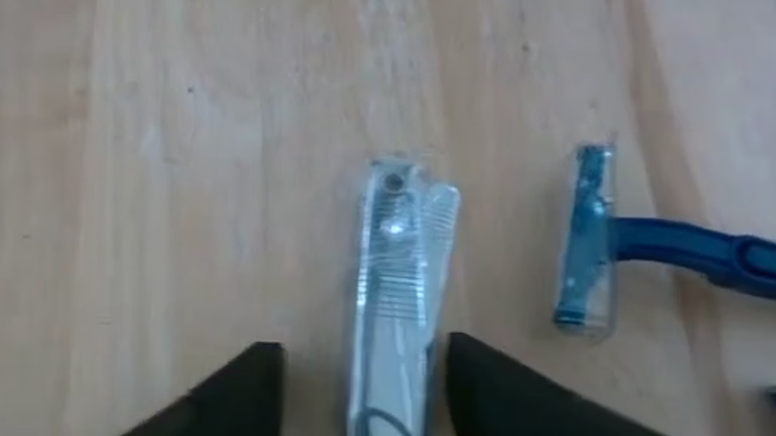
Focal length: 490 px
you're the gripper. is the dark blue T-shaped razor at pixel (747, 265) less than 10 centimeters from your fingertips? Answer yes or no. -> Yes.
